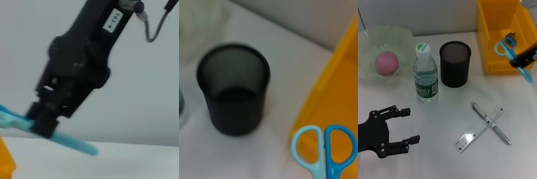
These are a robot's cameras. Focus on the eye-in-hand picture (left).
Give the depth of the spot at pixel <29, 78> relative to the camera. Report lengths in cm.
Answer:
approximately 89 cm
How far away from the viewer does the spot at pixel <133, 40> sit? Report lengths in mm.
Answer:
approximately 849 mm
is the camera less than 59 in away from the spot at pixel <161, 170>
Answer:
yes
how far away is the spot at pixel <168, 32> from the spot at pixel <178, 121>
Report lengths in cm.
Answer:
approximately 15 cm
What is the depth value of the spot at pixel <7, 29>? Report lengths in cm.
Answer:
approximately 88 cm
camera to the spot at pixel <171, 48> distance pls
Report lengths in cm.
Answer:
approximately 84 cm
